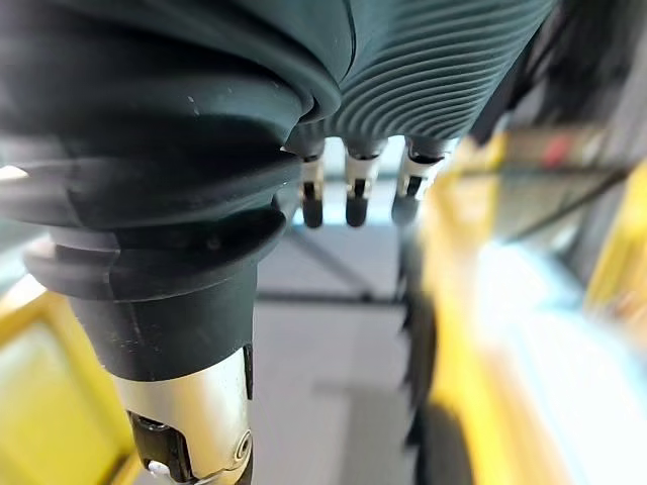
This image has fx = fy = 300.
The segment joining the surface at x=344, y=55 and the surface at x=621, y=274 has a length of 971 mm.
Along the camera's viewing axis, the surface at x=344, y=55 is 65 mm out.
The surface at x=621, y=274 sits 721 mm from the camera.
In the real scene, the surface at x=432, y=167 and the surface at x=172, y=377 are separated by 133 mm, point to point.
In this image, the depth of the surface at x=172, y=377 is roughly 68 mm.
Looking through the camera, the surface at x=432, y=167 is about 144 mm away.
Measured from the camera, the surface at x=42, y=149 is 50 mm away.
